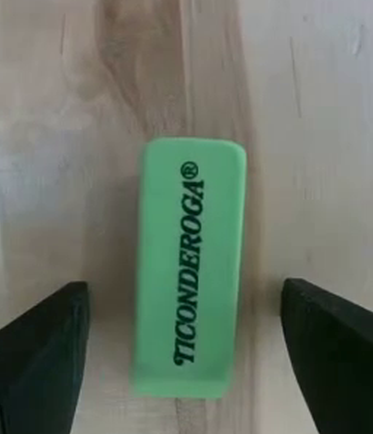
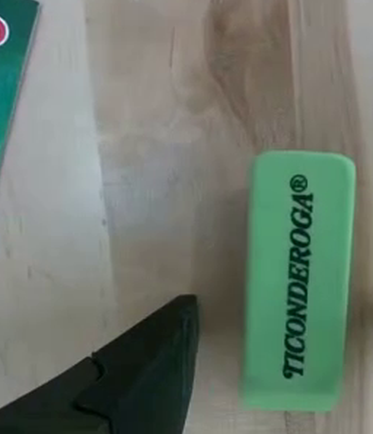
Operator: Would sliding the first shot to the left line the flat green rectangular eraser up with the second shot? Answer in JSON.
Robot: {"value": "no"}
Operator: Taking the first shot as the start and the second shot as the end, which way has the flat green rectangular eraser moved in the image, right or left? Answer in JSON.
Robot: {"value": "right"}
